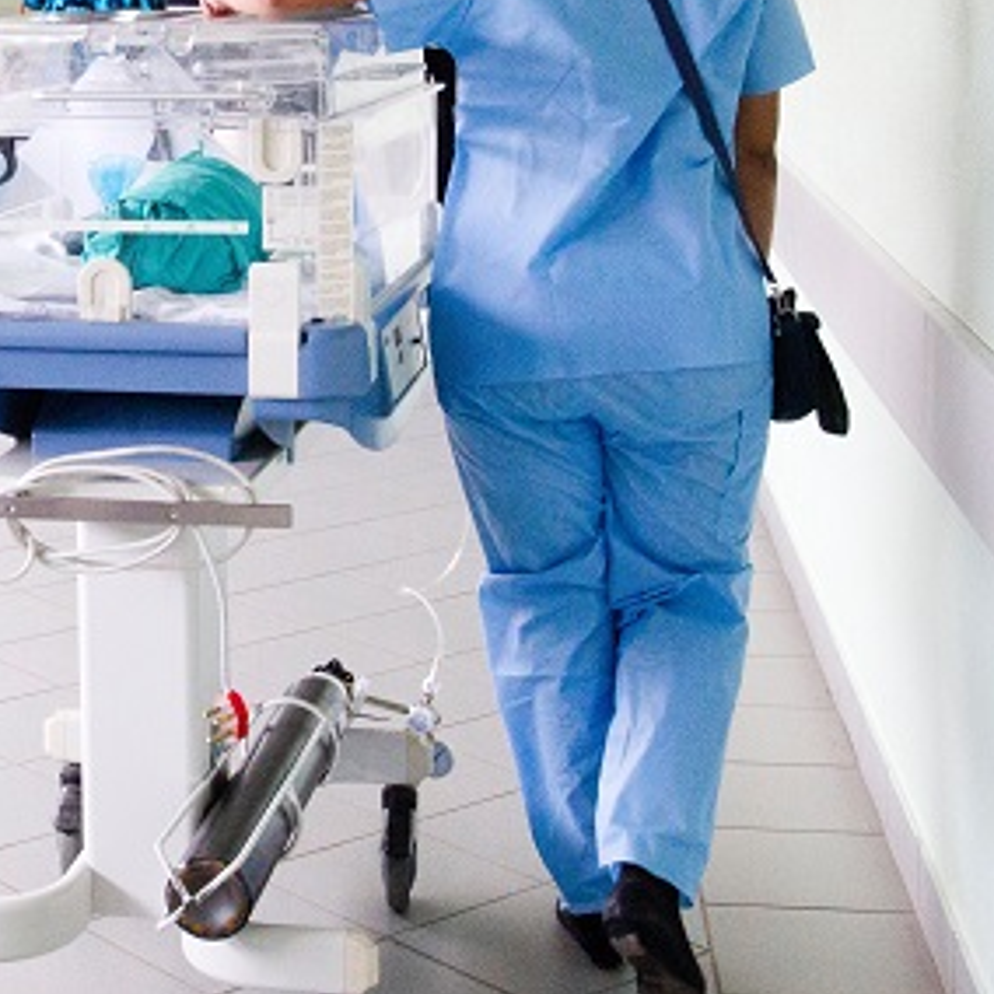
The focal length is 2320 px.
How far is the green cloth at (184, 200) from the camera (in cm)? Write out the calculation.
Opposite edges: (85, 236), (261, 236)
True size ~ 19.8 cm
Size in the image = 261 - 85 = 176 px
Depth = focal length * true size / size in the image = 2320 * 19.8 / 176 = 261.0 cm
